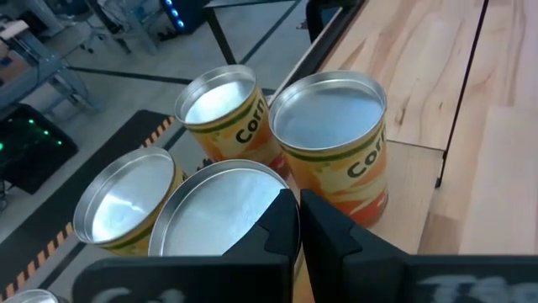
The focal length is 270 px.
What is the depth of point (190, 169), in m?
1.556
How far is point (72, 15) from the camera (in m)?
3.494
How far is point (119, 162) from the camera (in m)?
0.186
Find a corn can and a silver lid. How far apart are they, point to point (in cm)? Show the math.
Corn can: pixel (328, 109), depth ≈ 16.3 cm
Silver lid: pixel (123, 194), depth ≈ 16.6 cm
Difference across the image ≈ 13.4 cm
Depth difference = 16.6 - 16.3 = 0.3 cm
Straight-line distance = √(difference across the image² + depth difference²) = √(13.4² + 0.3²) = 13.4 cm
